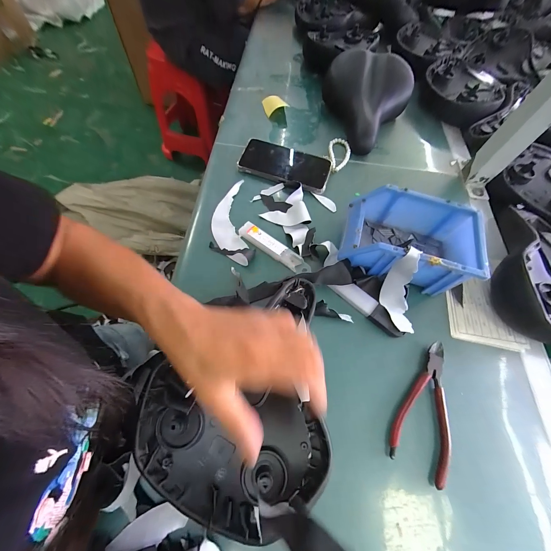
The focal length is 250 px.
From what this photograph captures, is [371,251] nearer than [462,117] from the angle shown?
Yes

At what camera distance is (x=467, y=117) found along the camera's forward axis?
58.1 centimetres

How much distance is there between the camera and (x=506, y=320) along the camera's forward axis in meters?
0.365

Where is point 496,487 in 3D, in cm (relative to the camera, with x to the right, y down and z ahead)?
(24.9, 23.8, 28.2)

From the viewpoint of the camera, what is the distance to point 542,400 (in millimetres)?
324

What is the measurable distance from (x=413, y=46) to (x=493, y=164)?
54.7 cm

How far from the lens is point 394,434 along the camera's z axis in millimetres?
287

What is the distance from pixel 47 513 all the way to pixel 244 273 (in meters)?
0.276

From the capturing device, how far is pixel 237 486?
0.229 meters

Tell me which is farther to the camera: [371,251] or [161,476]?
[371,251]

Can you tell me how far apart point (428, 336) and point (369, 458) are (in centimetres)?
17.1

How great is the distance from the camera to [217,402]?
19.1 cm

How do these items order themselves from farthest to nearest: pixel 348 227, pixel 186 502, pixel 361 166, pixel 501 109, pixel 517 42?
pixel 517 42
pixel 501 109
pixel 361 166
pixel 348 227
pixel 186 502

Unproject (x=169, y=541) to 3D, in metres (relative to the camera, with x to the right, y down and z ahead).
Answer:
(-0.100, 0.250, 0.236)

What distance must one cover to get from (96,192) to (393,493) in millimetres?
1016

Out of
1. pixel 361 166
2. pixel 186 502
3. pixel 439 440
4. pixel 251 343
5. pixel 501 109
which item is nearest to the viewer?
pixel 251 343

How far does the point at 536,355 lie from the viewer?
35.1cm

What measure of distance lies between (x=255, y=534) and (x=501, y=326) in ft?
1.339

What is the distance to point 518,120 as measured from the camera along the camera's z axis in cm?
40.2

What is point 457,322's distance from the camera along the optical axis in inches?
14.27

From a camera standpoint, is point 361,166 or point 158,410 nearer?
point 158,410

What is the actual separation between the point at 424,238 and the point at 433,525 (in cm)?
37.2

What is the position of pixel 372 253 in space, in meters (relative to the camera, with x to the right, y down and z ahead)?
(0.129, -0.030, 0.335)
